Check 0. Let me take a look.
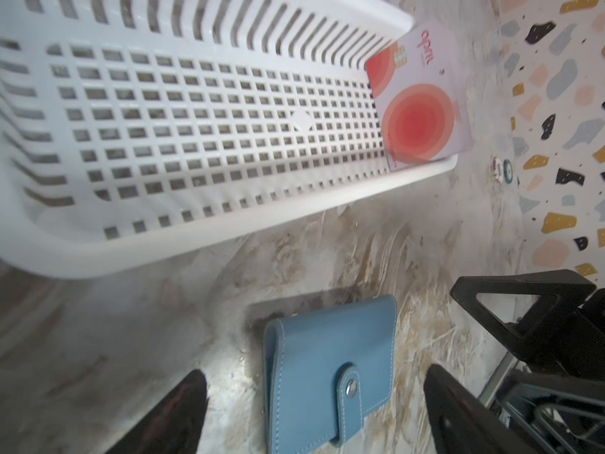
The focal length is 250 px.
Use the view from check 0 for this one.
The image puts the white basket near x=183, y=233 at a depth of eighty-four millimetres.
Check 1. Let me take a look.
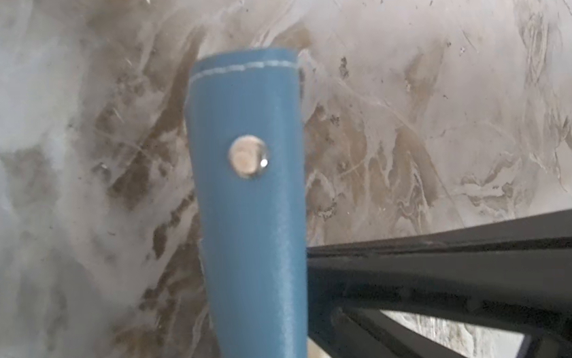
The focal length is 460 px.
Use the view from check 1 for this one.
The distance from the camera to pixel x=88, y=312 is one hundred twenty-six millimetres.
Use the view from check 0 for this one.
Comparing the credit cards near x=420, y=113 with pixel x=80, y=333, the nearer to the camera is pixel x=80, y=333.
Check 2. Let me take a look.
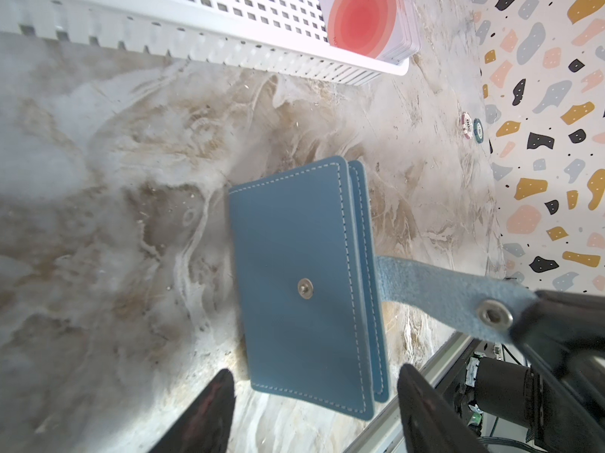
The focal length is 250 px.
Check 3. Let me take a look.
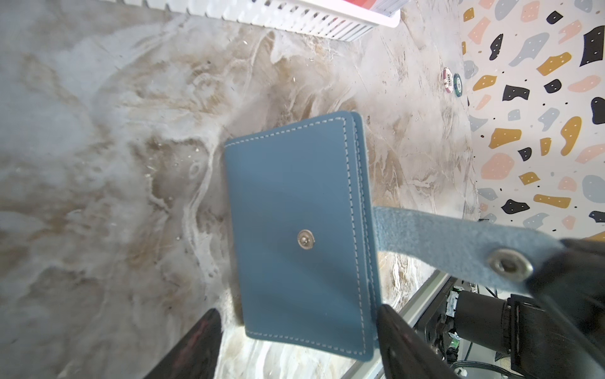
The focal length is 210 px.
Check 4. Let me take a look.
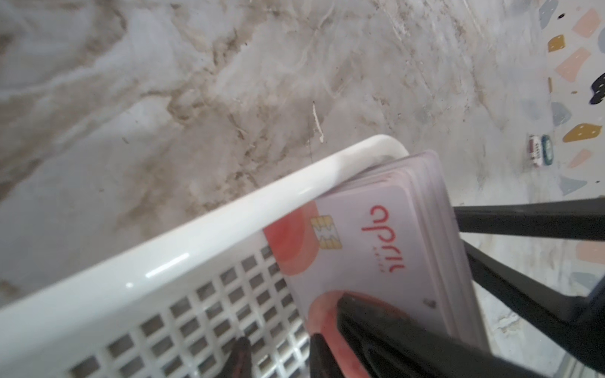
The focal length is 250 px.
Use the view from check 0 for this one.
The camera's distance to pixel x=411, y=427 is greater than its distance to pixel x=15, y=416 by one hundred twenty-nine millimetres.
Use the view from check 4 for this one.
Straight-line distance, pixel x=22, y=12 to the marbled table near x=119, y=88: twenty-eight millimetres.
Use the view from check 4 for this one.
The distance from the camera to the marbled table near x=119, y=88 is eighty millimetres.
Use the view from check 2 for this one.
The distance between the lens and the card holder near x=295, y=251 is one hundred seventeen millimetres.
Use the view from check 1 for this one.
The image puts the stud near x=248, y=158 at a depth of seventy-four millimetres.
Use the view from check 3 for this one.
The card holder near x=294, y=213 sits one hundred two millimetres from the camera.
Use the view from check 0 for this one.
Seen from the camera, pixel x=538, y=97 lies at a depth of four hundred ninety-eight millimetres.
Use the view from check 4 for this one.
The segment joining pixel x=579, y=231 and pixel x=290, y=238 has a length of ninety-seven millimetres.
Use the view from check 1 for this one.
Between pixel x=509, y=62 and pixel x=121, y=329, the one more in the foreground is pixel x=121, y=329.
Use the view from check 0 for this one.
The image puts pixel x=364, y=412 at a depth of one hundred sixty-five millimetres.
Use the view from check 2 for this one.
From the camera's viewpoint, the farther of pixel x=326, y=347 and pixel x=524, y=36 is pixel x=524, y=36.
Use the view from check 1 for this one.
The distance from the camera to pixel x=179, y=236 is one hundred forty-nine millimetres.
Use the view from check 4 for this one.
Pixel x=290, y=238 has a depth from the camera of ninety-six millimetres.
